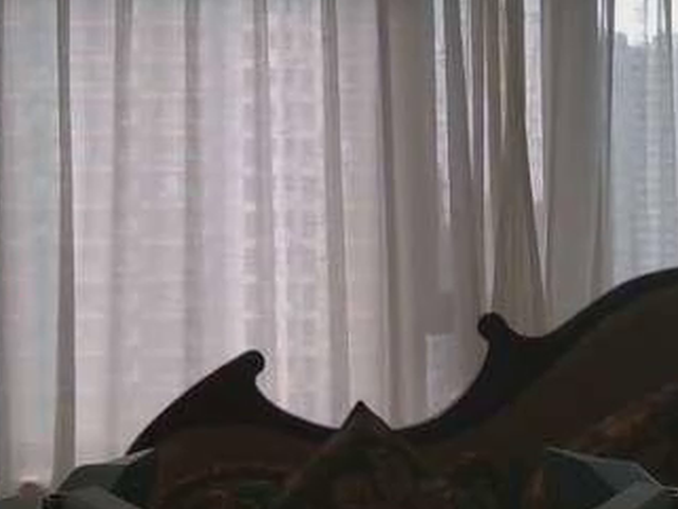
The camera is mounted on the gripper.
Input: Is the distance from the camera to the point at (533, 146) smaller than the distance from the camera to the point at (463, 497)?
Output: nope
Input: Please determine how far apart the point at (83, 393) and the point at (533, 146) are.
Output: approximately 154cm
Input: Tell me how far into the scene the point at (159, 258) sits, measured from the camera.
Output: approximately 241cm
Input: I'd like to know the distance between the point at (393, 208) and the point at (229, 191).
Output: approximately 49cm
